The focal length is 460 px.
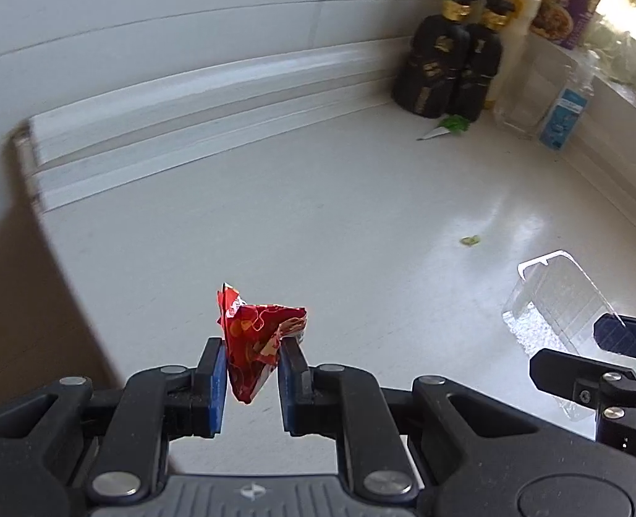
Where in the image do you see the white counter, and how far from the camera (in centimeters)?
(317,218), 32.8 centimeters

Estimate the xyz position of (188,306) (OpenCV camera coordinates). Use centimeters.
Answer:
(-7.3, 2.8, 25.4)

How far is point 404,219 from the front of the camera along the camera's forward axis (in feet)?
1.161

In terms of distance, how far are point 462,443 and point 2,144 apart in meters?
0.291

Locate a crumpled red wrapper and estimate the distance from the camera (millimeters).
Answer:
(255, 339), 141 millimeters

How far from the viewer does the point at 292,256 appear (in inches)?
11.74

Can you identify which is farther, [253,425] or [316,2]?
[316,2]

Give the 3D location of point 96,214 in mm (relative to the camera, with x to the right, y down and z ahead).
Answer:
(-145, -28, 276)

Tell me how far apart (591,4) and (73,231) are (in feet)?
2.060

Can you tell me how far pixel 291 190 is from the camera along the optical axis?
0.341 m

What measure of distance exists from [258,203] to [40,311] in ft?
0.734

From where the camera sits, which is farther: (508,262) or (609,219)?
(609,219)

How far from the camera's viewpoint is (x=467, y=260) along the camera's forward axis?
344 millimetres

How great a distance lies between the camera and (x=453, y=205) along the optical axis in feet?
1.262

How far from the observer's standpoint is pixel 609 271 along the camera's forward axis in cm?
39.8

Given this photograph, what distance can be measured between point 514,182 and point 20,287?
477 millimetres

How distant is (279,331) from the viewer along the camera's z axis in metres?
0.142

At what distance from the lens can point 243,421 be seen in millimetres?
220

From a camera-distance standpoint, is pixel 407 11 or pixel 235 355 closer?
pixel 235 355
